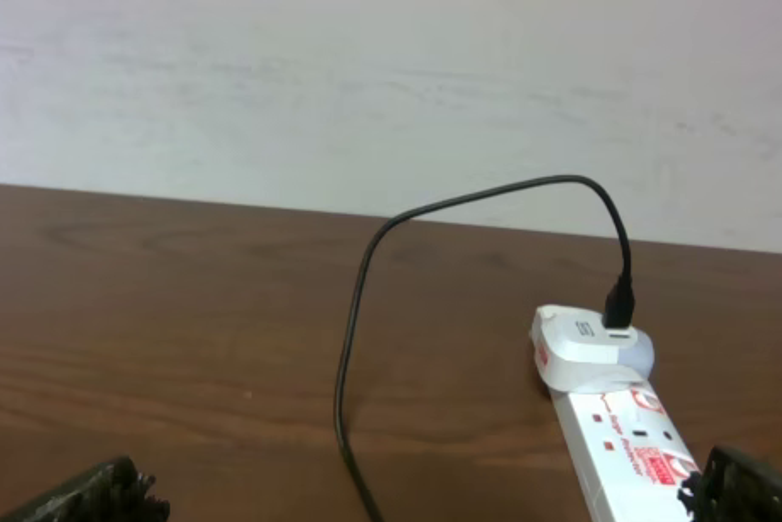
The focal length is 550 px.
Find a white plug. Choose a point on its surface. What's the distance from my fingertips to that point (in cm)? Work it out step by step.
Where the fingertips would meet: at (408, 506), depth: about 9.5 cm
White plug: at (631, 458), depth: about 30.2 cm
Forward = object depth - fingertip depth = 30.2 - 9.5 = 20.7 cm
Right of the fingertips: about 12.2 cm
Down from the fingertips: about 5.0 cm
Total distance = sqrt(forward^2 + right^2 + down^2) = sqrt(20.7^2 + 12.2^2 + 5.0^2) = 24.5 cm
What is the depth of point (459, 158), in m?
0.591
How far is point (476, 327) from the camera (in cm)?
44.6
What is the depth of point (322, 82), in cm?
55.0
